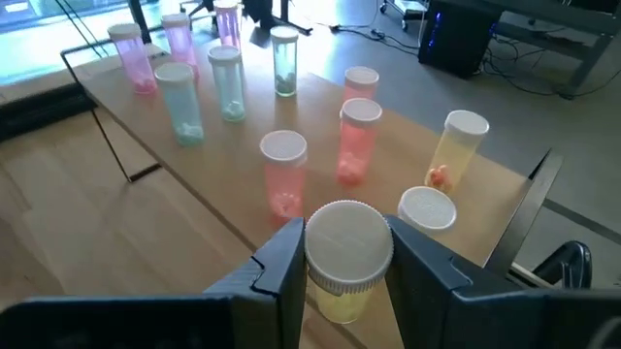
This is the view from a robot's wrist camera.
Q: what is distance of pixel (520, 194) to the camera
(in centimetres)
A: Pixel (520, 194) sits about 24.6 centimetres away.
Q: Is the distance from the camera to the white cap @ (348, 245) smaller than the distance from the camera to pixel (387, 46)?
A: yes
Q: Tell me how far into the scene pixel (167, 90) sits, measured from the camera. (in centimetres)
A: Estimated at 22.6 centimetres.
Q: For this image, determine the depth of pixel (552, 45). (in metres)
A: Approximately 2.412 metres.
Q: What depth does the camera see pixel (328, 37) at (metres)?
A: It's 2.927 metres away.
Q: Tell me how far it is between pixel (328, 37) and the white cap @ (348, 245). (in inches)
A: Around 123.0 inches.
